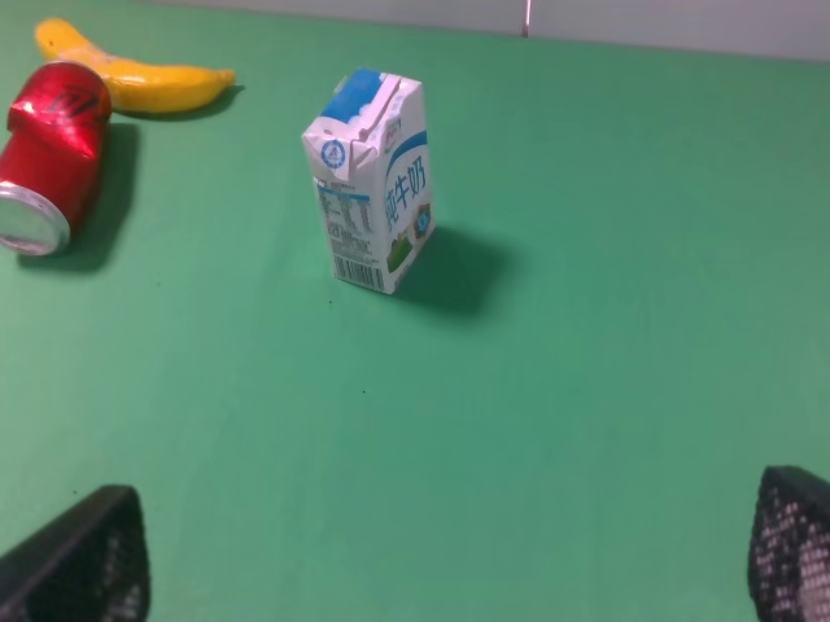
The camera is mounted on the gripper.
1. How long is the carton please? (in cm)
12.7
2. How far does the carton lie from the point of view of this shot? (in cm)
40.6
